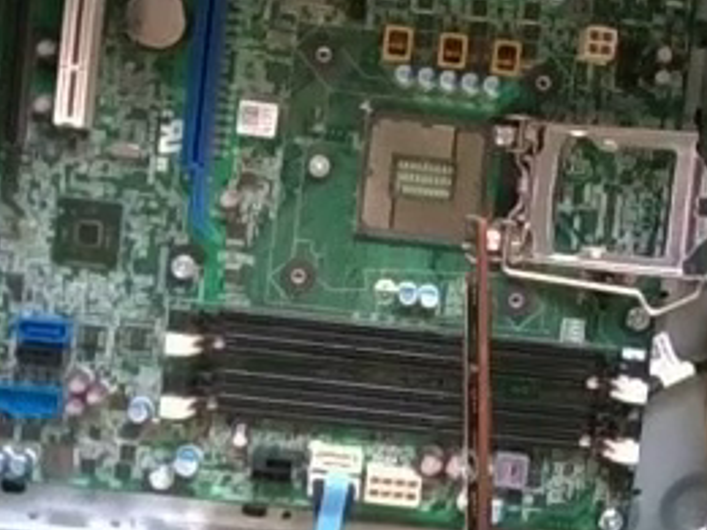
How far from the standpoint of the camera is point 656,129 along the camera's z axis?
0.346m

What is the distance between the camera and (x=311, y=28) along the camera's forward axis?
0.364 metres

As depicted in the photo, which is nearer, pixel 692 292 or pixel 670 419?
pixel 692 292

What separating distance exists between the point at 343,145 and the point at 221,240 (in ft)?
0.172

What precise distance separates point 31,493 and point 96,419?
0.039 meters

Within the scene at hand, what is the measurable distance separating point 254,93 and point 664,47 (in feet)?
0.453

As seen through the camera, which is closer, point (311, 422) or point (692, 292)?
point (692, 292)

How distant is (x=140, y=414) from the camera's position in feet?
1.190

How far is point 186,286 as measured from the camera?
14.51 inches

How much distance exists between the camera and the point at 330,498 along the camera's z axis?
353 mm

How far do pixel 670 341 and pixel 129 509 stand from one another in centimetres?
20.2

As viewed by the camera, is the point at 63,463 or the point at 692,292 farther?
the point at 63,463

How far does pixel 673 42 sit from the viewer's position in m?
0.365

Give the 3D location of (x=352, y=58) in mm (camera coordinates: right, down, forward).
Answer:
(0, -70, 365)

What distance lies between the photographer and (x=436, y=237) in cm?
36.5

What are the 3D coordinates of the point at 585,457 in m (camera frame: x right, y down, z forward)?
(0.082, 0.068, 0.373)

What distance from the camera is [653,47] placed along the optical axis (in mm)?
365
